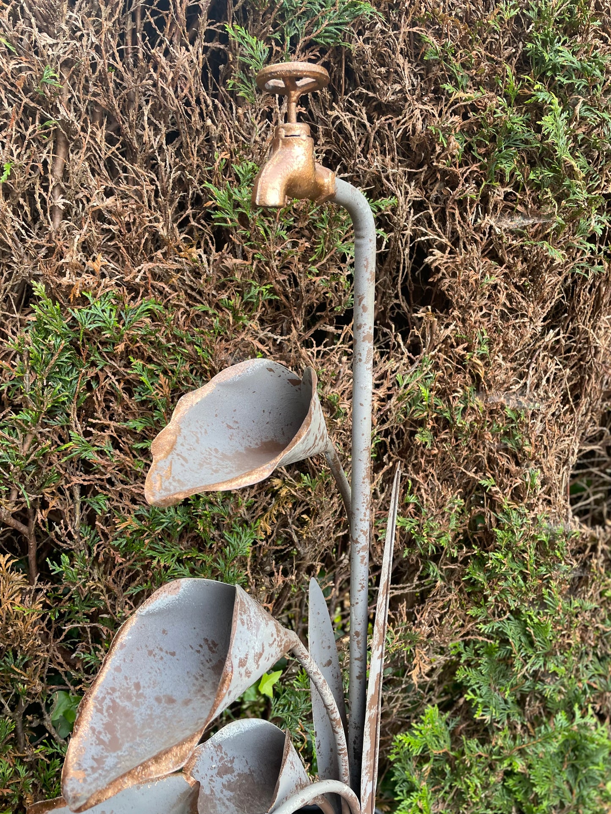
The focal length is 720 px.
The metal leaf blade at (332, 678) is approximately 38 millimeters in width.
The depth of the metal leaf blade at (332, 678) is 887 millimeters.
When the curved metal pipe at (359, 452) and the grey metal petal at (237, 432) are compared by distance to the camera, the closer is the grey metal petal.
